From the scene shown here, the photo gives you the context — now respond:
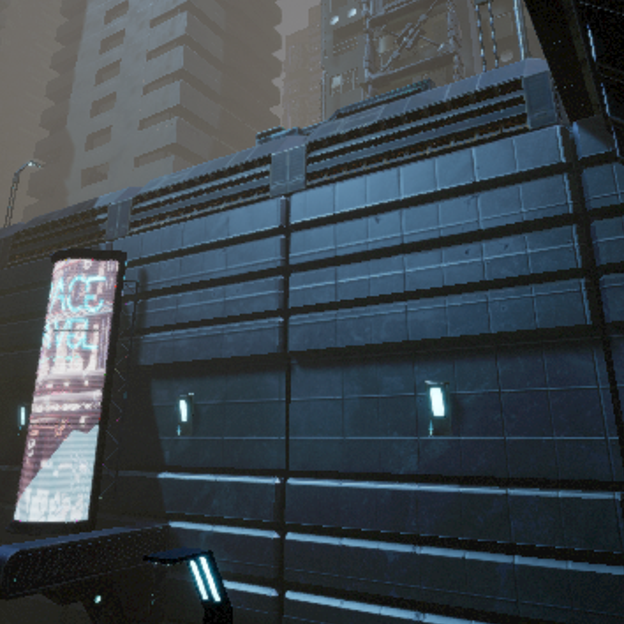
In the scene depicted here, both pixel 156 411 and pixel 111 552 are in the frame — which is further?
pixel 156 411

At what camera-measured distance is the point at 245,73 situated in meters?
45.0

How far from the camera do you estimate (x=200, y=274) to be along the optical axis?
13.6m

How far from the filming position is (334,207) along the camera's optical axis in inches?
467

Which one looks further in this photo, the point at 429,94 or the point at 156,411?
the point at 156,411

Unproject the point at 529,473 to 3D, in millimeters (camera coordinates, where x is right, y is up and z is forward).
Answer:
(3420, -2470, 9223)

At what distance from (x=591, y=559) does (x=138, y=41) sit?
148 feet

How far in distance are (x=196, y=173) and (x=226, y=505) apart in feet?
27.7

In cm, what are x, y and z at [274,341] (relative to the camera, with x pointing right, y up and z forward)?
(-80, -55, 1208)

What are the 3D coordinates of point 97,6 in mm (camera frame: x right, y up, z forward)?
(-18751, 26787, 46454)

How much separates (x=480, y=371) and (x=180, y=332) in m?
7.11

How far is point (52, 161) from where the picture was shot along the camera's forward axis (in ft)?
151

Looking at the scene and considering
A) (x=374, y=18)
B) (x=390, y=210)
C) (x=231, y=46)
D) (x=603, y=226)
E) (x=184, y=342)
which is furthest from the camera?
(x=231, y=46)

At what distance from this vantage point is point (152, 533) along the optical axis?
12.3 m

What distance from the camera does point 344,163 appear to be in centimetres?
1234

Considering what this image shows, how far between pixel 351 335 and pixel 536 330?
135 inches

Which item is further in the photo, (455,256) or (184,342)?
(184,342)

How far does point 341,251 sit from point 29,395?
10.7 metres

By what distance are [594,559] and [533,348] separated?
3093 millimetres

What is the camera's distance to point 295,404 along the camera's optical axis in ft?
38.6

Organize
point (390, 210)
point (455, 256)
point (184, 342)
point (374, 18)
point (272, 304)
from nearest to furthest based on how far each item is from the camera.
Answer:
1. point (455, 256)
2. point (390, 210)
3. point (272, 304)
4. point (184, 342)
5. point (374, 18)

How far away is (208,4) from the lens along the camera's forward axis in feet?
137

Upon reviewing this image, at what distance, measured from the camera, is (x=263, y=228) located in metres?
12.8
